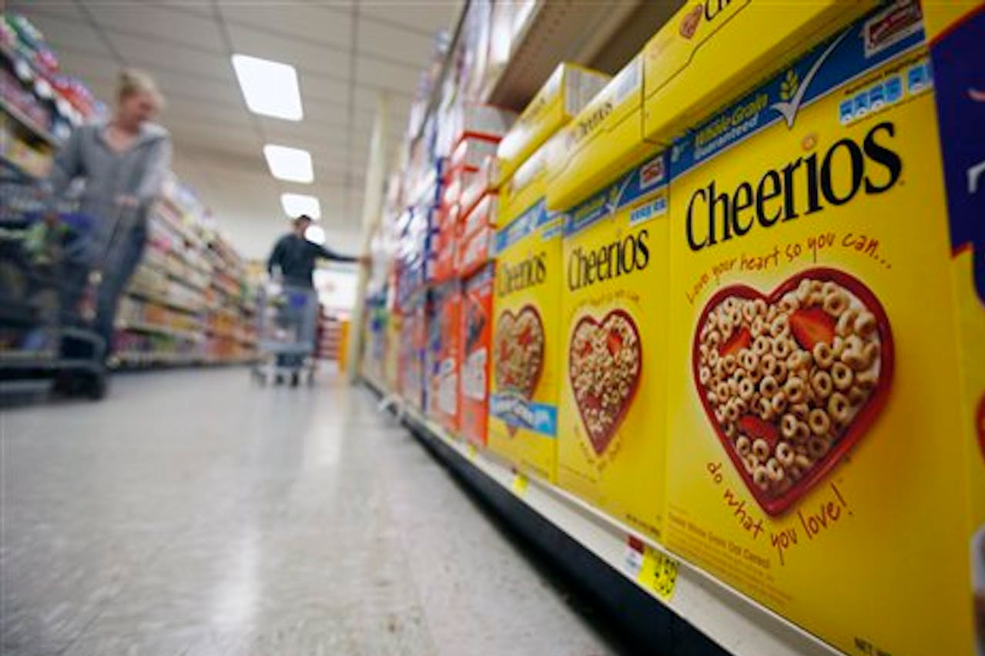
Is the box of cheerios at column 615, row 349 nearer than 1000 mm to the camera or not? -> Yes.
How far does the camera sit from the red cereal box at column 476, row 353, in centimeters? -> Approx. 89.6 cm.
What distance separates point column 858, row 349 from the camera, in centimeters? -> Approx. 34.0 cm.
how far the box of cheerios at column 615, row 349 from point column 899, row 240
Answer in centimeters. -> Approx. 25.5 cm.
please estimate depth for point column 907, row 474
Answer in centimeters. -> Approx. 31.9 cm.
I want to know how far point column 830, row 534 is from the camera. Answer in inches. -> Approx. 13.7 in.
